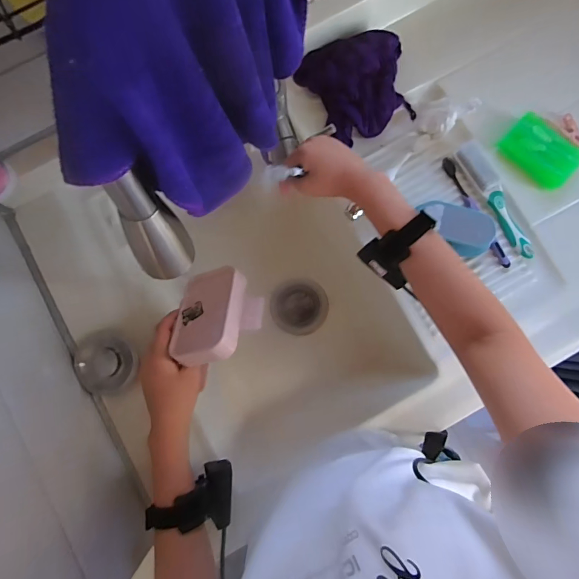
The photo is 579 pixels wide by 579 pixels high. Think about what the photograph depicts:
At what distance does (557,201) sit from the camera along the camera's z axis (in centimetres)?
55.5

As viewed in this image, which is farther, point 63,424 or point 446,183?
point 446,183

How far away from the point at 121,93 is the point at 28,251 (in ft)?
1.517

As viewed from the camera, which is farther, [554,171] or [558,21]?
[558,21]

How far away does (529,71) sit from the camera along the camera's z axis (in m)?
0.583

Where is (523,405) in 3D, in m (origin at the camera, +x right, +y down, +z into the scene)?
(0.204, 0.101, 0.328)

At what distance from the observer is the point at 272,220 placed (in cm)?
70.0

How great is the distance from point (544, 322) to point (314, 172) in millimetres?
395

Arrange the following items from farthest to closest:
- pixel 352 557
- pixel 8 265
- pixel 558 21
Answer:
pixel 558 21, pixel 8 265, pixel 352 557

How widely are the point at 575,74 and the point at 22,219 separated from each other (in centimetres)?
84.9

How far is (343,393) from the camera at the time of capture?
701 millimetres

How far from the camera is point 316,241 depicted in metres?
0.699

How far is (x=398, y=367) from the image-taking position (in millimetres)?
654

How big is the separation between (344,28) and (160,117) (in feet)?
1.629

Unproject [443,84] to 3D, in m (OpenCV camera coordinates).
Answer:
(0.237, -0.316, 0.580)

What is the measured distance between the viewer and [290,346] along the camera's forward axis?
0.734m

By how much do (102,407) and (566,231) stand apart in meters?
0.696

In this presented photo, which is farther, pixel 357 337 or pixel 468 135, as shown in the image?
pixel 357 337

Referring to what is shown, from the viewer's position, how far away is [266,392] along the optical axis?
704mm

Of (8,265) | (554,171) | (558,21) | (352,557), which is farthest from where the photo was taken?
(558,21)

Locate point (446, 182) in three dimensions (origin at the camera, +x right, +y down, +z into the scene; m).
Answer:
(0.236, -0.160, 0.565)

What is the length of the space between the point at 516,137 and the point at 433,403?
0.395 meters

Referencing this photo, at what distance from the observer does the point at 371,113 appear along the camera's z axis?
55.2cm
